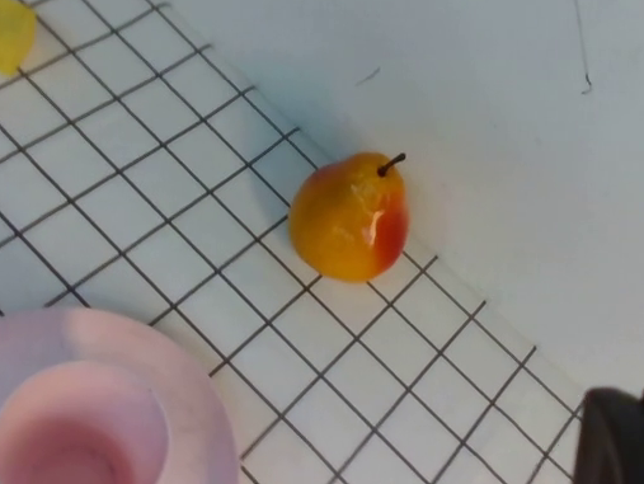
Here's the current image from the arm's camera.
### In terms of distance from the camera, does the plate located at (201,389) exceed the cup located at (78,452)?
Yes.

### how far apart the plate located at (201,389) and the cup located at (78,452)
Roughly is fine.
87 mm.

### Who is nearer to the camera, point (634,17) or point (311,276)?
Point (634,17).

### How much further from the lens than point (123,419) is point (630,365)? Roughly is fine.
124 mm.

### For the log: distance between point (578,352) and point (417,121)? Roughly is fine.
206 mm.

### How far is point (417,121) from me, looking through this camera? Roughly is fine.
521 mm.

